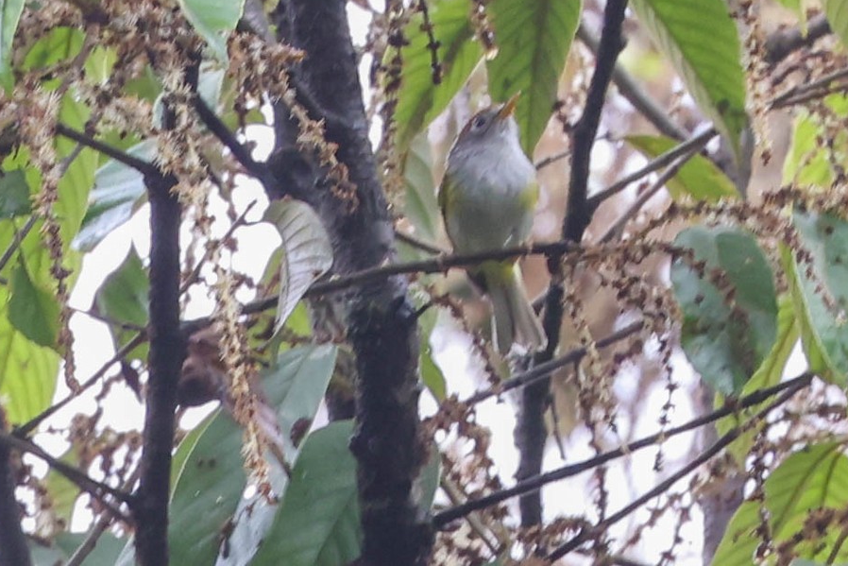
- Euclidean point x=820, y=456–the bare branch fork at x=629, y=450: 15.9 centimetres
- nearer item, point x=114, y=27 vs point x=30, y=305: Point x=114, y=27
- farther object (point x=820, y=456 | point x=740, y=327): Point x=820, y=456
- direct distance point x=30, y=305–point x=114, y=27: 19.0 centimetres
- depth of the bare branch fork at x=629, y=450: 86.5 centimetres
